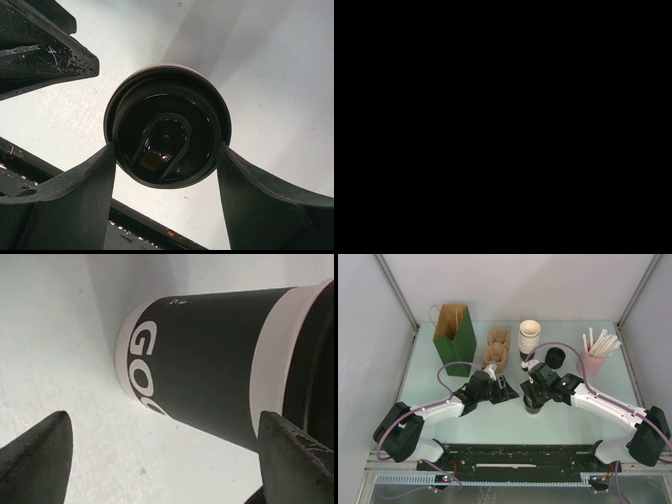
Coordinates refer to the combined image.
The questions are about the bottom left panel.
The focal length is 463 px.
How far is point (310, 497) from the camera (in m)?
0.09
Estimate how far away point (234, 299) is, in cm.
20.7
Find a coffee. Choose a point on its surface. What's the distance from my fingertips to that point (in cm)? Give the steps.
Where the fingertips would meet: pixel (164, 423), depth ≈ 14.9 cm
Coffee: pixel (216, 372), depth ≈ 19.0 cm
Ahead = object depth - fingertip depth = 19.0 - 14.9 = 4.1 cm
Right of the fingertips ≈ 2.1 cm
Down from the fingertips ≈ -1.6 cm
Total distance = sqrt(ahead^2 + right^2 + down^2) = sqrt(4.1^2 + 2.1^2 + (-1.6)^2) = 4.9 cm
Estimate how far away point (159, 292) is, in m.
0.27
